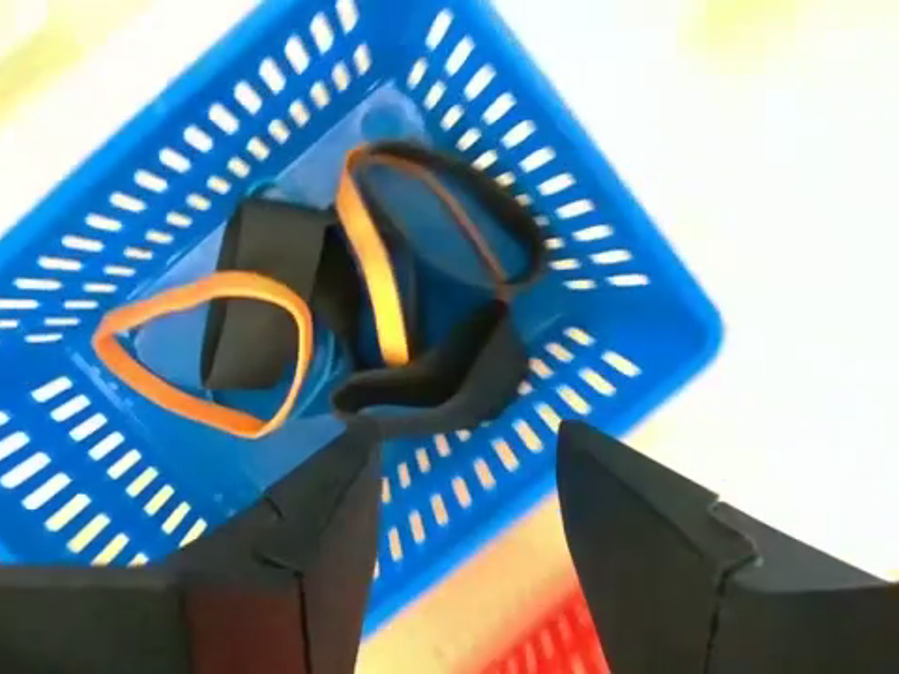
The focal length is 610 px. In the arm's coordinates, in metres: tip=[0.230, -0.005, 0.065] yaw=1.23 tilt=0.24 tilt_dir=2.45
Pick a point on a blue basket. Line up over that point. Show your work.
Blue basket: pixel (83, 480)
Going straight down, the gripper lands at: (441, 401)
Gap right in the image: about -0.091 m
Gap up in the image: about -0.021 m
Image right, in the arm's axes = (cos(yaw), sin(yaw)) = (cos(1.23), sin(1.23)) = (0.334, 0.942)
Image up, in the arm's axes = (-sin(yaw), cos(yaw)) = (-0.942, 0.334)
Move = gap right * image right + gap up * image up = -0.091 * (0.334, 0.942) + (-0.021) * (-0.942, 0.334) = (-0.011, -0.093) m
Goal = tip + move = (0.230, -0.005) + (-0.011, -0.093) = (0.219, -0.098) m
Length of the move = sqrt((-0.011)^2 + (-0.093)^2) = 0.094 m
Lined up to begin with (within 0.02 m)? 0.094 >= 0.02, so no
